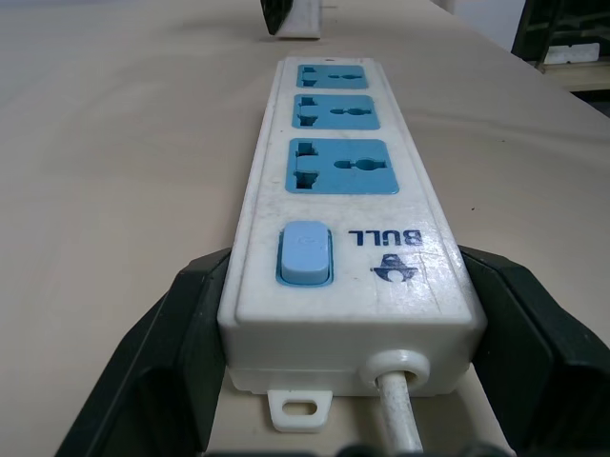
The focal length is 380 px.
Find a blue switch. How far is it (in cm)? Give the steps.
Position in the image: (305, 253)
Edges: (278, 254), (332, 254)
Size in the image = 332 - 278 = 54 px
True size: about 1.2 cm
Distance from the camera = focal length * true size / size in the image = 380 * 1.2 / 54 = 8.4 cm
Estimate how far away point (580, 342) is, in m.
0.060
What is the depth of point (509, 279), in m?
0.072
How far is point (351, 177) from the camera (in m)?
0.115
